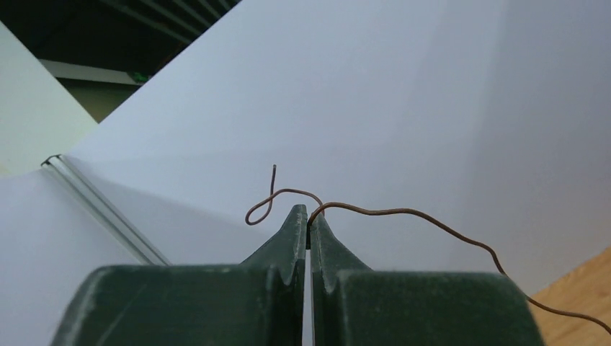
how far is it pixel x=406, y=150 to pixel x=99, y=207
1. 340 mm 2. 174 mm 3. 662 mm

3

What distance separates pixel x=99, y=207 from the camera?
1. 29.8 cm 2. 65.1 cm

2

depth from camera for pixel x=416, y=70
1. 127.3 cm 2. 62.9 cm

2

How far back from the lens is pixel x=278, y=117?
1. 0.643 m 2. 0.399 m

1

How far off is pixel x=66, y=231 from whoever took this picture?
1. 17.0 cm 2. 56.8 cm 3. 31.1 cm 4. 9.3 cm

2

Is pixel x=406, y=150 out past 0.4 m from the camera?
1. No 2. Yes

2

